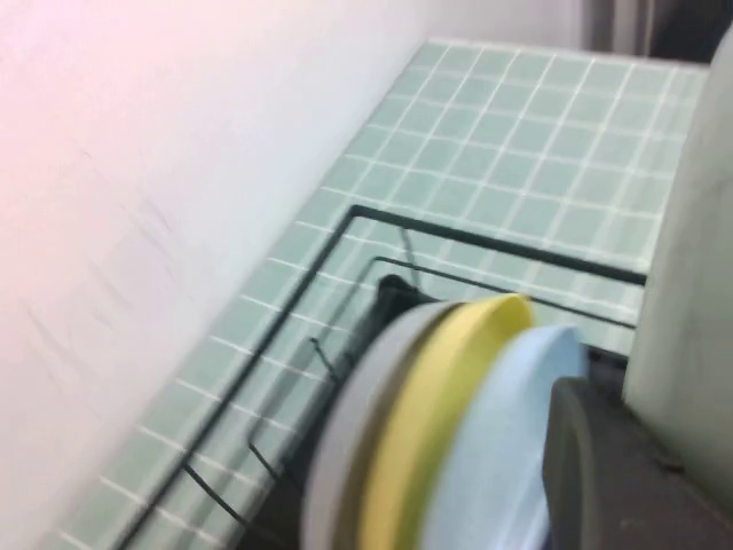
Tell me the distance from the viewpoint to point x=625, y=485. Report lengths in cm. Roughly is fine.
8cm.
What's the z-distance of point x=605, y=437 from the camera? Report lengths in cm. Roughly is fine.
9cm.
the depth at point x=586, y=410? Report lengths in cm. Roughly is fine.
10cm.
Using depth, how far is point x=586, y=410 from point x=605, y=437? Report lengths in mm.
8mm.
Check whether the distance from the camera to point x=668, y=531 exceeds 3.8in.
No.
